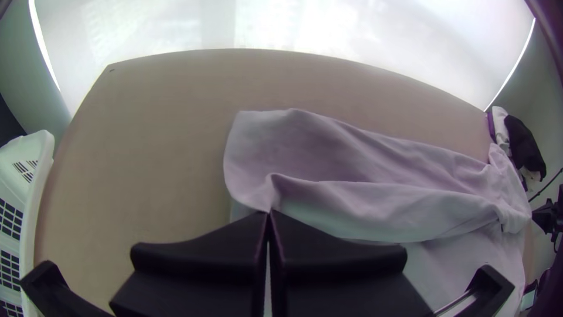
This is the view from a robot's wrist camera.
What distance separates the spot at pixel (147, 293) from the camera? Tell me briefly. The spot at pixel (147, 293) appears at a camera distance of 3.2 centimeters.
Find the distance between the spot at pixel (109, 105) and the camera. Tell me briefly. Looking through the camera, the spot at pixel (109, 105) is about 19.0 centimeters away.
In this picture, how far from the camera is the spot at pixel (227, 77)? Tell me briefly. In this image, the depth of the spot at pixel (227, 77) is roughly 23.0 centimeters.
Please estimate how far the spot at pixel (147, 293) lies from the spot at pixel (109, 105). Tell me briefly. The spot at pixel (147, 293) and the spot at pixel (109, 105) are 25.4 centimeters apart.
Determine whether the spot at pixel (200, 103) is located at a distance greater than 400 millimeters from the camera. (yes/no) no
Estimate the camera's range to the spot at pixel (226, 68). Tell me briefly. In camera coordinates, the spot at pixel (226, 68) has a depth of 24.1 centimeters.
